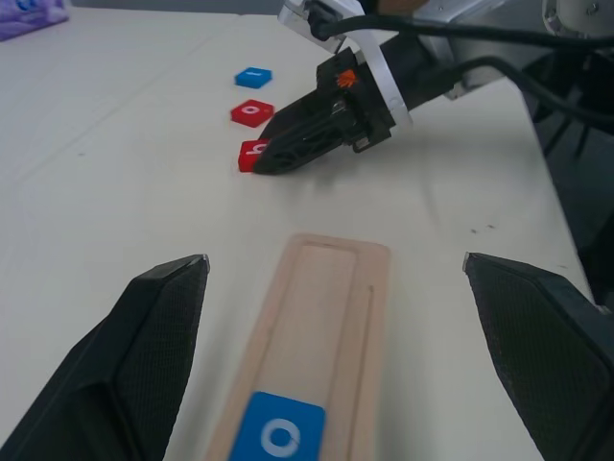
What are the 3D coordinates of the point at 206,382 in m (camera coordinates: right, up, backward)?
(-0.044, -0.066, -0.167)

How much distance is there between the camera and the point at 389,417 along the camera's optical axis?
0.153 meters

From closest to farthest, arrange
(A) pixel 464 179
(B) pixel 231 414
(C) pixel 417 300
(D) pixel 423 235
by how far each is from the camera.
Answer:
(B) pixel 231 414, (C) pixel 417 300, (D) pixel 423 235, (A) pixel 464 179

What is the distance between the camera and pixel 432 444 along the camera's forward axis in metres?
0.146

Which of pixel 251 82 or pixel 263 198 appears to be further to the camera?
pixel 251 82

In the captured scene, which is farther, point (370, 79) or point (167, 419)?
point (370, 79)

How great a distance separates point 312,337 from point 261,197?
11.9cm

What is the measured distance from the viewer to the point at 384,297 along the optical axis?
19.2 centimetres

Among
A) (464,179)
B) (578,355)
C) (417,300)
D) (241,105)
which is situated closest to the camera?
(578,355)

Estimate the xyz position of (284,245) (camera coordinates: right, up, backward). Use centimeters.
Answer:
(-1.3, -0.7, -22.9)

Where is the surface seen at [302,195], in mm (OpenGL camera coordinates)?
(-3, 27, -263)

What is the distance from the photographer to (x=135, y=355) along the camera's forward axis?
63 millimetres

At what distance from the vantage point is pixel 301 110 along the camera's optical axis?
273 mm

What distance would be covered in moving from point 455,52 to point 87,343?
0.242 meters

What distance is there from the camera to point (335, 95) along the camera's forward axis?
0.244 meters

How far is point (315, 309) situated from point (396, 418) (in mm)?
61

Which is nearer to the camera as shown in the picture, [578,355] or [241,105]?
[578,355]

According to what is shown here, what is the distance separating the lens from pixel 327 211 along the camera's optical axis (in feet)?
0.819

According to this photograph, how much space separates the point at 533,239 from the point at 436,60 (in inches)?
4.89

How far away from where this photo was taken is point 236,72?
17.31 inches

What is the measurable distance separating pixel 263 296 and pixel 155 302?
132 mm

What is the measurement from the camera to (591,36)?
0.674 feet

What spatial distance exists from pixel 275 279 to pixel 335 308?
37mm
